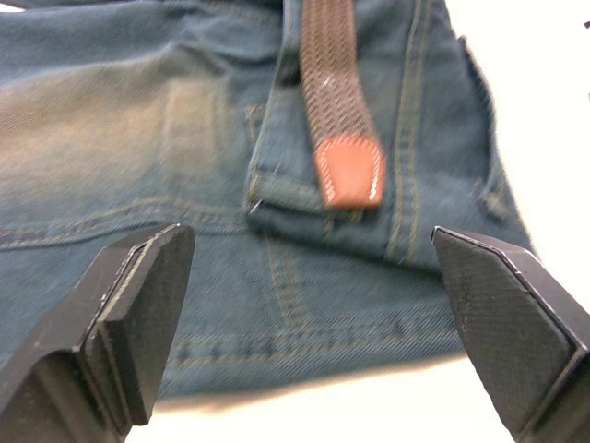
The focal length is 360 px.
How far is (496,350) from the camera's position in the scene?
0.247 ft

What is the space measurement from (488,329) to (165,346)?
71 millimetres

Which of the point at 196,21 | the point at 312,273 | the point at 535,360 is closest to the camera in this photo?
the point at 535,360

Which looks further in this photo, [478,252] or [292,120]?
[292,120]

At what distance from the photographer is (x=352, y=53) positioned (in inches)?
8.21

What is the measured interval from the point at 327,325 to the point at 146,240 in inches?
4.12

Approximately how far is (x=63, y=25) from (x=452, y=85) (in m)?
0.24

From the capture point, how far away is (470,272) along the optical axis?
0.09 m

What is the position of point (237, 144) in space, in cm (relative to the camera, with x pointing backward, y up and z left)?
(-19.6, 4.0, 3.0)

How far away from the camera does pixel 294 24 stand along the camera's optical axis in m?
0.21

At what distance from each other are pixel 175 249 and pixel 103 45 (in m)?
0.19

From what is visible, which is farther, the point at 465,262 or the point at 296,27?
the point at 296,27

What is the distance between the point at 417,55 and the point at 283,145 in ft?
0.36

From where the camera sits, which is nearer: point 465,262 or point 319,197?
point 465,262

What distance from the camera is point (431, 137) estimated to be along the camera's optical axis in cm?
20.6

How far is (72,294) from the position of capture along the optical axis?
0.06 metres

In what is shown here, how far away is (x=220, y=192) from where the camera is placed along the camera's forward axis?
0.18 metres

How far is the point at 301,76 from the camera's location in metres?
0.20

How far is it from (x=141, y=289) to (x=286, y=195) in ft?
0.34

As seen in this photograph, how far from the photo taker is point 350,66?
0.21 m

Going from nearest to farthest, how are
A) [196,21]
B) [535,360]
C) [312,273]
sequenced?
[535,360], [312,273], [196,21]

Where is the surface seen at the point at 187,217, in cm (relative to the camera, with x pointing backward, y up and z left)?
(-17.2, 0.1, 5.0)

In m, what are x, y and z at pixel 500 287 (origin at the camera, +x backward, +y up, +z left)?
(-0.073, -0.014, -0.042)
